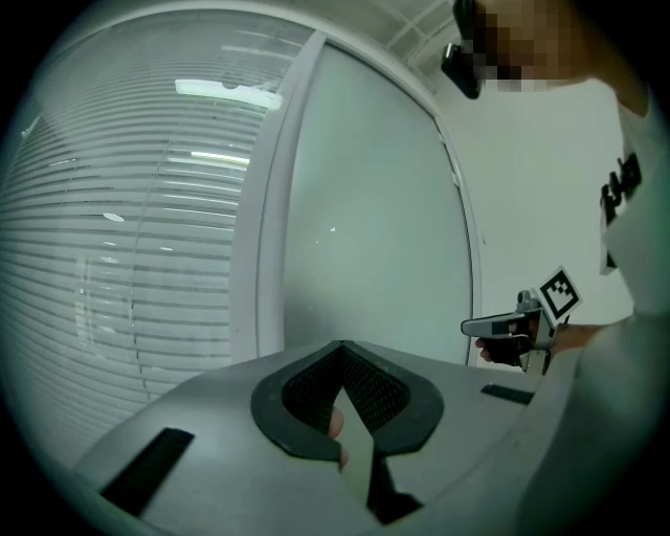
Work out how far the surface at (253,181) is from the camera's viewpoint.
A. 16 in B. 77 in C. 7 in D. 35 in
C
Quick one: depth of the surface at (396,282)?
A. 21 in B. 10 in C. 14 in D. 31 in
C
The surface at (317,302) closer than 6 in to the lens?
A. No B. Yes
A
